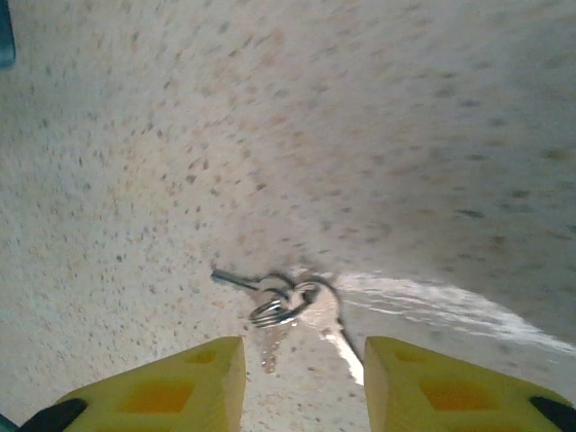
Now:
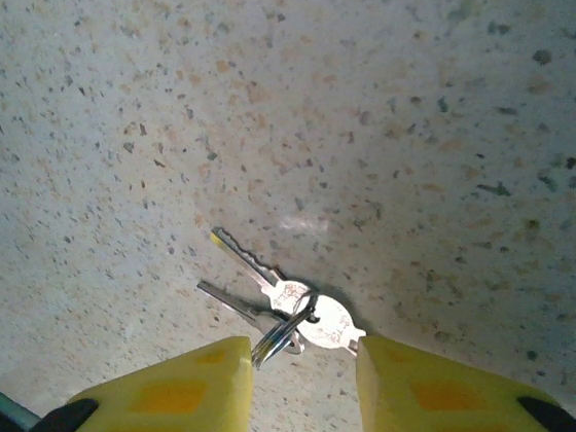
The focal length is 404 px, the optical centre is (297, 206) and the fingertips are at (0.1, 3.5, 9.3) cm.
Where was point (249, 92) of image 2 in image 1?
[294, 139]
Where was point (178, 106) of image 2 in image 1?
[237, 148]
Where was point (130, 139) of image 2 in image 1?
[193, 172]
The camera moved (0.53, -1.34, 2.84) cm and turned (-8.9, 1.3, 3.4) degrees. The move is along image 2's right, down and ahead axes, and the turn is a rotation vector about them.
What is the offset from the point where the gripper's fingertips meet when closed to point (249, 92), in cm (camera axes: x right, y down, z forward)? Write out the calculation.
In image 1: (294, 139)
Lens distortion: small
Corrected for the turn = (294, 139) rotated by (8.9, -1.3, -3.4) degrees = (278, 73)
Disparity in x = 278 - 249 = 29 px
Pixels from centre = 278 - 297 = -19 px
Depth = (focal length * move right - pixels from centre * move ahead) / disparity = (404 * 0.53 - (-19) * 2.84) / 29 = (214.12 - (-53.96)) / 29 = 268.08 / 29 = 9.2 cm
Right of the camera = (x - centre x) * depth / focal length = (249 - 297) * 9.2 / 404 = -1.1 cm
Down from the camera = (y - centre y) * depth / focal length = (92 - 206) * 9.2 / 404 = -2.6 cm
Offset = (right, down, depth) - fingertips = (-1.1, -2.6, 9.2) - (0.1, 3.5, 9.3) = (-1.2, -6.1, -0.1) cm
Between the fingers? no
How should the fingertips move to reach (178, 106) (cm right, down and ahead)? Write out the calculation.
In image 1: (237, 148)
Lens distortion: small
Corrected for the turn = (237, 148) rotated by (8.9, -1.3, -3.4) degrees = (220, 86)
Disparity in x = 220 - 178 = 42 px
Pixels from centre = 220 - 297 = -77 px
Depth = (focal length * move right - pixels from centre * move ahead) / disparity = (404 * 0.53 - (-77) * 2.84) / 42 = (214.12 - (-218.68)) / 42 = 432.8 / 42 = 10.3 cm
Right of the camera = (x - centre x) * depth / focal length = (178 - 297) * 10.3 / 404 = -3.0 cm
Down from the camera = (y - centre y) * depth / focal length = (106 - 206) * 10.3 / 404 = -2.5 cm
Offset = (right, down, depth) - fingertips = (-3.0, -2.5, 10.3) - (0.1, 3.5, 9.3) = (-3.1, -6.0, 1.0) cm
Between the fingers? no
